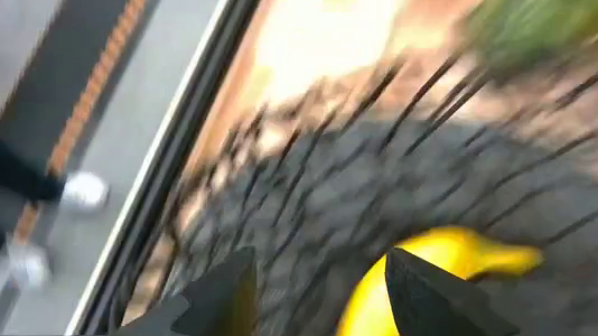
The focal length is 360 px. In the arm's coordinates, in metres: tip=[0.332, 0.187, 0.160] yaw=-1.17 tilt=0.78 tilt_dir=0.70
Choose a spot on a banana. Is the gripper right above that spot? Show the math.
Banana: at (377, 319)
Where the gripper would land: (359, 299)
Gap right in the image ≈ 0.009 m
Gap up in the image ≈ -0.010 m
Image right, in the arm's axes = (cos(yaw), sin(yaw)) = (cos(-1.17), sin(-1.17)) = (0.390, -0.921)
Image up, in the arm's axes = (-sin(yaw), cos(yaw)) = (0.921, 0.390)
Move = gap right × image right + gap up × image up = 0.009 × (0.390, -0.921) + (-0.010) × (0.921, 0.390) = (-0.006, -0.012) m
New position = tip + move = (0.332, 0.187) + (-0.006, -0.012) = (0.326, 0.175) m
Length of the move = √((-0.006)² + (-0.012)²) = 0.013 m
Lined up (within 0.02 m)? 0.013 < 0.02, so yes
